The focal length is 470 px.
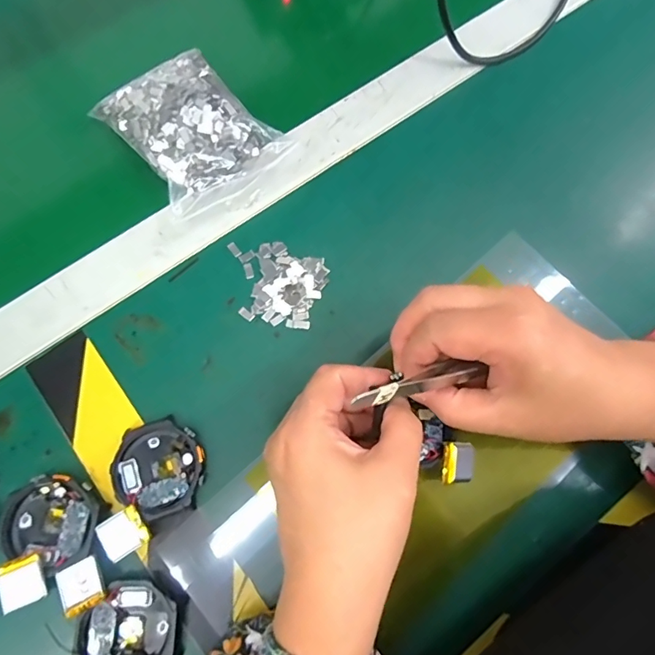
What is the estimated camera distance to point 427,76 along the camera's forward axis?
1.203 feet

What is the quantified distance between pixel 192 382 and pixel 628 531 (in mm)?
268

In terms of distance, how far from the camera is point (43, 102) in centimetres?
59.6

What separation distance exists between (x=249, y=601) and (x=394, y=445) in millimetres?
127

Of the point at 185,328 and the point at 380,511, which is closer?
the point at 380,511

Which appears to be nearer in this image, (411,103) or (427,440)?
(427,440)

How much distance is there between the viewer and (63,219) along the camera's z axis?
0.593 metres

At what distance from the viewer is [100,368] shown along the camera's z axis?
29.5 cm

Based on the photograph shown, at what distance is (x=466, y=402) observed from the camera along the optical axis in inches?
9.15

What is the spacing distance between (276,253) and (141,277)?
0.089 metres

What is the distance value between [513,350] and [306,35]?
50.1 centimetres

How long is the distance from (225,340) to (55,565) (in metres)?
0.151

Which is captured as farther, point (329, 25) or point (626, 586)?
point (329, 25)

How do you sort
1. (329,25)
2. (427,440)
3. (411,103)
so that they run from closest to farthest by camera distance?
1. (427,440)
2. (411,103)
3. (329,25)

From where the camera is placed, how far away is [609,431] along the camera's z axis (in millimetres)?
230

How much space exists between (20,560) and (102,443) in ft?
0.225

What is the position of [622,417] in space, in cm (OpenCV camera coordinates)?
(14.2, 4.3, 22.6)

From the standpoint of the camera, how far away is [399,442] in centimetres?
22.4

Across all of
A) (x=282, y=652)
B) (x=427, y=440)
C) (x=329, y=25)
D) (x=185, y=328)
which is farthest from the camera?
(x=329, y=25)

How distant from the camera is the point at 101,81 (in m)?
0.616

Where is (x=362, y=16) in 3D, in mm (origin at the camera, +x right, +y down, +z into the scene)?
(40, -353, 536)

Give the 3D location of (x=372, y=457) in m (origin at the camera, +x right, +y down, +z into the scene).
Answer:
(0.021, 0.060, 0.218)

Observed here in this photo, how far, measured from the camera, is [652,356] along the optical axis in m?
0.234
